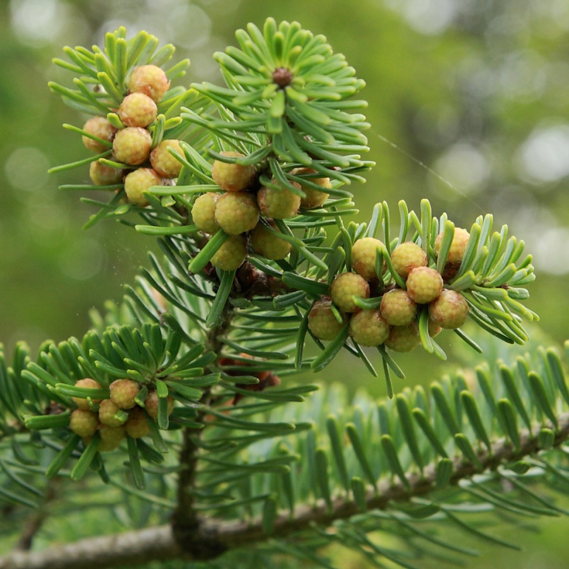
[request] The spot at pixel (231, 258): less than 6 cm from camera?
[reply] no
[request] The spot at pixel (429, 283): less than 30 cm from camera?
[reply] yes
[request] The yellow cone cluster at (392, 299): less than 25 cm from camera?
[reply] yes
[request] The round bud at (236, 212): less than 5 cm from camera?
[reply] no
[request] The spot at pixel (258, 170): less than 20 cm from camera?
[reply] yes
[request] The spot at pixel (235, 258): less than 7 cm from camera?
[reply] no
